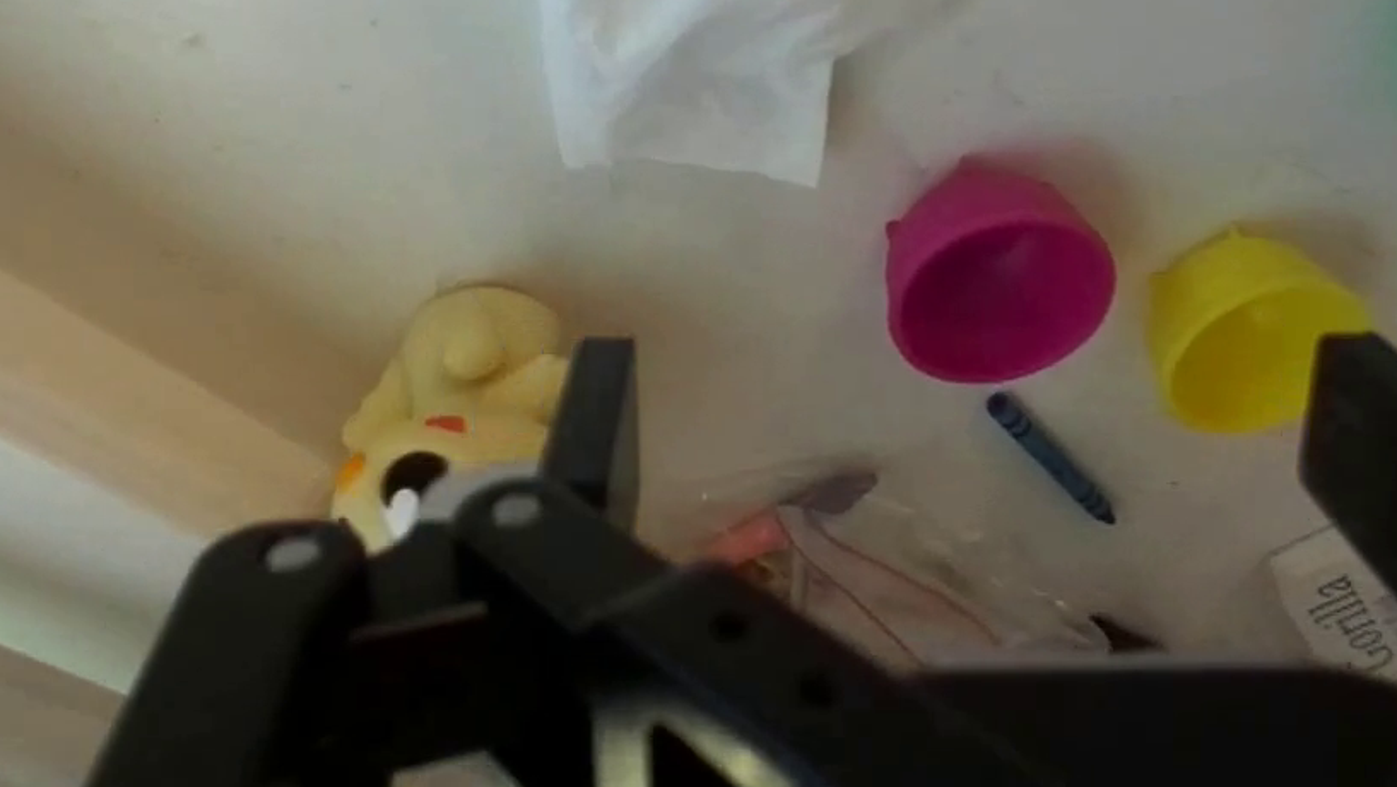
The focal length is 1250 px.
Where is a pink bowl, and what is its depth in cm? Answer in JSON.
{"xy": [960, 325], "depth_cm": 34.7}
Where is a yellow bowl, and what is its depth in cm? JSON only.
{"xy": [1249, 303], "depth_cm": 35.7}
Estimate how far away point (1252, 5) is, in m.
0.312
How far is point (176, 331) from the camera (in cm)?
33.4
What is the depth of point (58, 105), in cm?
28.9
